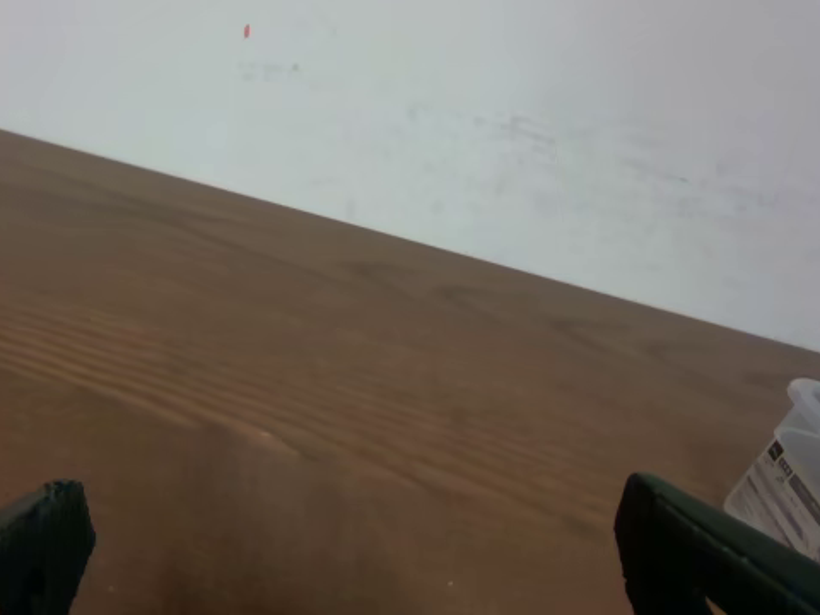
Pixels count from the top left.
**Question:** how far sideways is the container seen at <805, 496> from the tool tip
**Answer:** 25 cm to the right

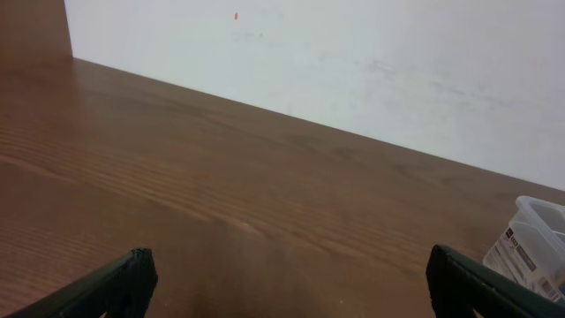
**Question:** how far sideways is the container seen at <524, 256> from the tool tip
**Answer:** 25 cm to the right

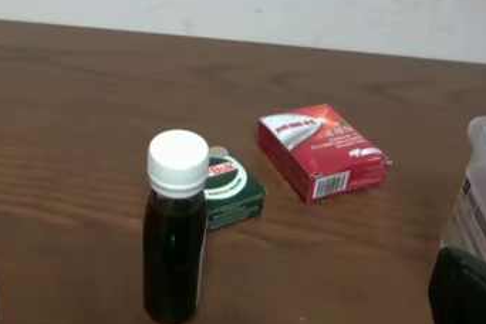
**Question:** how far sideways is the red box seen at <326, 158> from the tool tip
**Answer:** 10 cm to the right

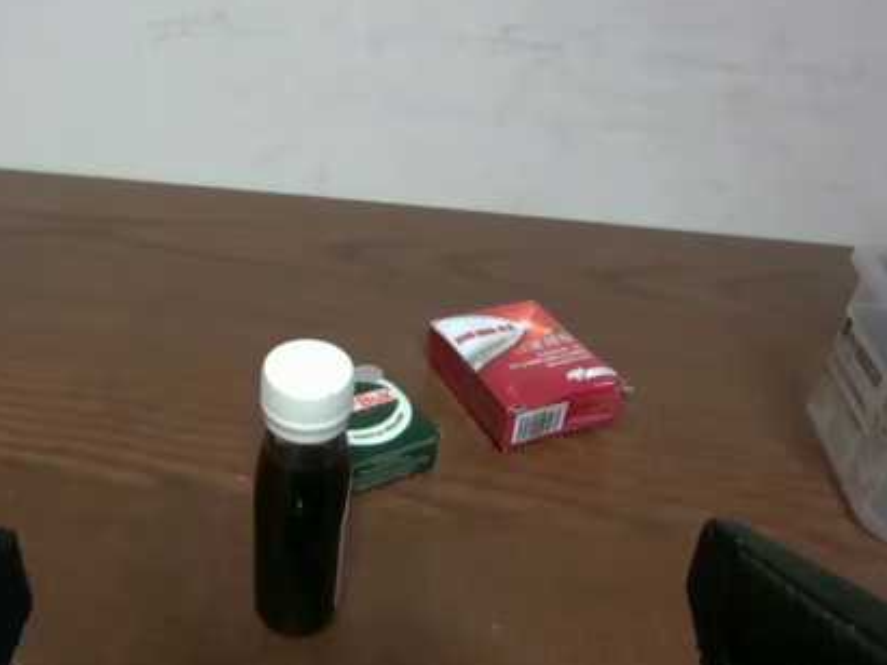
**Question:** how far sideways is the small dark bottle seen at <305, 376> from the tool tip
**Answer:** 1 cm to the left

